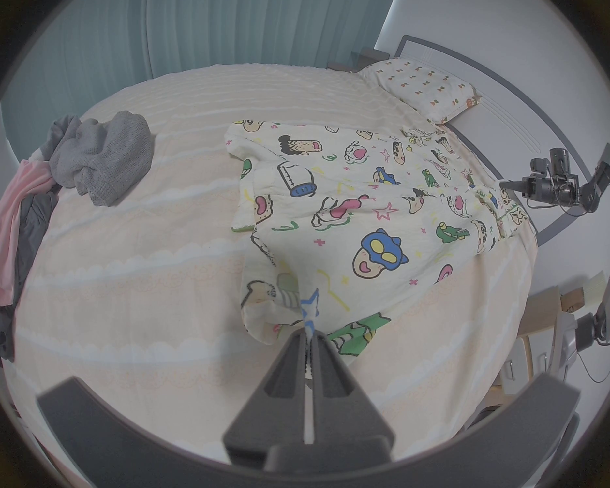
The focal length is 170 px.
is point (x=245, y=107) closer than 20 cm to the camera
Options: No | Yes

No

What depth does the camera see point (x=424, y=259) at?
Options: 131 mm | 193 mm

131 mm

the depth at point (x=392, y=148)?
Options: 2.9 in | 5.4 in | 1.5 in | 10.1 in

10.1 in

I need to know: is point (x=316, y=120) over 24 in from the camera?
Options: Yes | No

No

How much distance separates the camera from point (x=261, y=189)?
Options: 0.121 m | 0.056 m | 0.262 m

0.121 m

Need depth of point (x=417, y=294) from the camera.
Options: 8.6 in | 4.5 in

4.5 in

